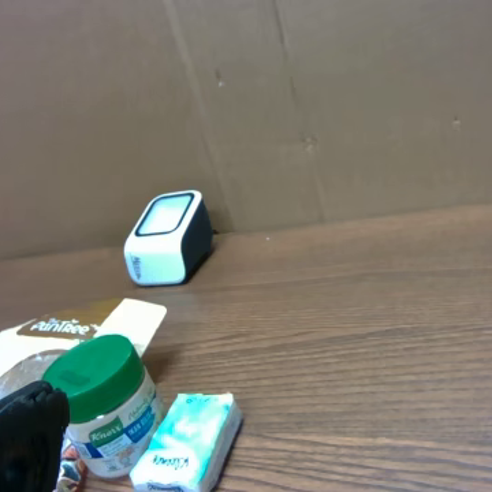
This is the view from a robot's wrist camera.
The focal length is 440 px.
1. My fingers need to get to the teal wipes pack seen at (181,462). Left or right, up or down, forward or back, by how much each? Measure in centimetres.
left by 7.4 cm / down by 17.7 cm / forward by 13.0 cm
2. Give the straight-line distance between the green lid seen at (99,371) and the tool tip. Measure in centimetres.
~25.4 cm
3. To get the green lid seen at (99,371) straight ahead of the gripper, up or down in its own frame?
down
